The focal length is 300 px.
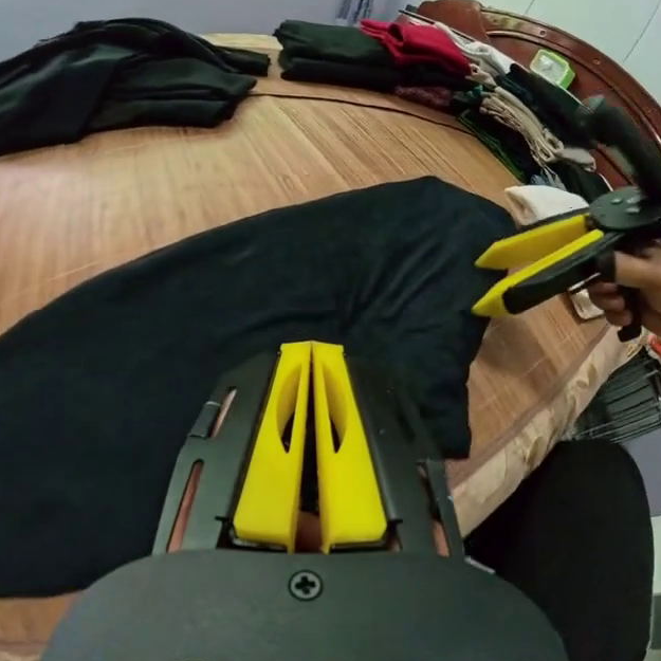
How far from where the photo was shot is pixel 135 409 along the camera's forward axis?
0.197 m

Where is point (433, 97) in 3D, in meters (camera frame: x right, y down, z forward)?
(0.449, -0.980, 1.006)

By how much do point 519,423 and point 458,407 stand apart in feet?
0.537

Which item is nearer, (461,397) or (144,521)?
(144,521)

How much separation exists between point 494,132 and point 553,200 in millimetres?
583

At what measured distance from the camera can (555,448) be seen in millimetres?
384

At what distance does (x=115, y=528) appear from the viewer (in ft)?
0.486

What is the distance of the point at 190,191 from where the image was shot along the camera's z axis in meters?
0.384

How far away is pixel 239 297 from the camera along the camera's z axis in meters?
0.273

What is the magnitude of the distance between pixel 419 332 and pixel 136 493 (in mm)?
299

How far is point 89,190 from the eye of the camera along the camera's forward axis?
333 mm

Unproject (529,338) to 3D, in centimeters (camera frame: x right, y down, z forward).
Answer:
(33.5, 0.9, 44.2)

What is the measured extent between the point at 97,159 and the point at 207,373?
18.71 inches

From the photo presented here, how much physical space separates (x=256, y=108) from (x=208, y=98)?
14.1cm

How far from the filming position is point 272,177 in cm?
45.3

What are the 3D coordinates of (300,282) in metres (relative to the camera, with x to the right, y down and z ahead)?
(-0.030, -0.049, 0.304)

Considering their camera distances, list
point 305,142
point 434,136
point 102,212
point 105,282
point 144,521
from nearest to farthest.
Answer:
1. point 144,521
2. point 105,282
3. point 102,212
4. point 305,142
5. point 434,136

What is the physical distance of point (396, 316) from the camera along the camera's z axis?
319 millimetres

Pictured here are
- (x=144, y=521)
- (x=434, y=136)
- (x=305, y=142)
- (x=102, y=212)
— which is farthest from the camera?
(x=434, y=136)

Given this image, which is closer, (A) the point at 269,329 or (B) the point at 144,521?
(B) the point at 144,521

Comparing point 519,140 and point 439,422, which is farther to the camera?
point 519,140

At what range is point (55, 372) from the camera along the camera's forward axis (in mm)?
185

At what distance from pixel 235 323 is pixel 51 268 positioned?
26.6cm
